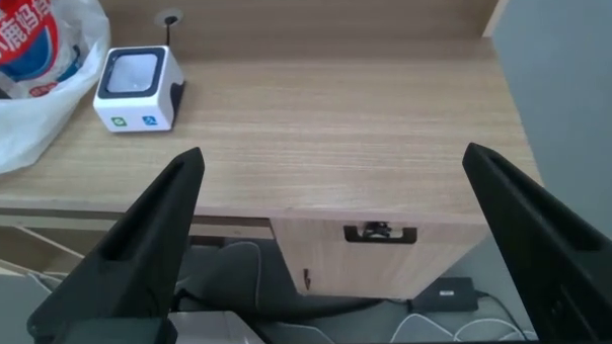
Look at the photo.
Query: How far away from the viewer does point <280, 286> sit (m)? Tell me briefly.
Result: The camera is 1.030 metres from point <280, 286>.
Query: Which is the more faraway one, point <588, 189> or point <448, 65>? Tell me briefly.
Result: Farther: point <588, 189>
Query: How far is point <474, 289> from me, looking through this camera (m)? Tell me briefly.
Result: The camera is 1.030 metres from point <474, 289>.
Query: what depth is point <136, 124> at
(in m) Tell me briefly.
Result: It's 0.477 metres away.
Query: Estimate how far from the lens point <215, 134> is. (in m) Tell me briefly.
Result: About 0.482 metres from the camera.
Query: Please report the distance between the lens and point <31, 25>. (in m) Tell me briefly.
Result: Estimated at 0.498 metres.
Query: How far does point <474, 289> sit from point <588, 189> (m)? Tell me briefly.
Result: 0.614 metres
